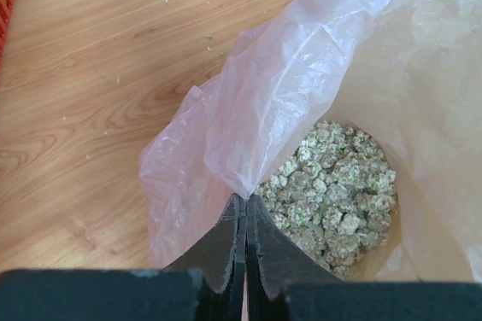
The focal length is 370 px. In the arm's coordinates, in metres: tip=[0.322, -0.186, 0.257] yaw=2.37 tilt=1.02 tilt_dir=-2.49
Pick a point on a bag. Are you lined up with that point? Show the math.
Bag: at (413, 48)
Going straight down, the gripper lands at: (190, 199)
Gap right in the image ≈ 0.124 m
Gap up in the image ≈ 0.101 m
Image right, in the arm's axes = (cos(yaw), sin(yaw)) = (cos(2.37), sin(2.37)) = (-0.717, 0.697)
Image up, in the arm's axes = (-sin(yaw), cos(yaw)) = (-0.697, -0.717)
Move = gap right * image right + gap up * image up = 0.124 * (-0.717, 0.697) + 0.101 * (-0.697, -0.717) = (-0.159, 0.014) m
New position = tip + move = (0.322, -0.186) + (-0.159, 0.014) = (0.163, -0.172) m
Length of the move = sqrt((-0.159)^2 + 0.014^2) = 0.160 m
Lined up (within 0.02 m)? 0.160 >= 0.02, so no
